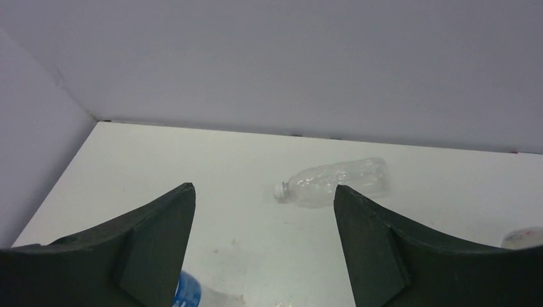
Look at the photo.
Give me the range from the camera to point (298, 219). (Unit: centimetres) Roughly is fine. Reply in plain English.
The z-distance from the camera to point (298, 219) is 52 cm.
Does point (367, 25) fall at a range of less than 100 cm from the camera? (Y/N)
Y
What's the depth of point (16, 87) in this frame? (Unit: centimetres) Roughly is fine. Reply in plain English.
Point (16, 87) lies at roughly 58 cm from the camera.
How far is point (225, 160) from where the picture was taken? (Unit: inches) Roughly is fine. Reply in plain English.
Point (225, 160) appears at a camera distance of 25 in.
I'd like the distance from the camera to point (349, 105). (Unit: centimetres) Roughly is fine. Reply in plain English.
From the lens, point (349, 105) is about 54 cm away.
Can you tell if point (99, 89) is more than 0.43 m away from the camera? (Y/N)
Y
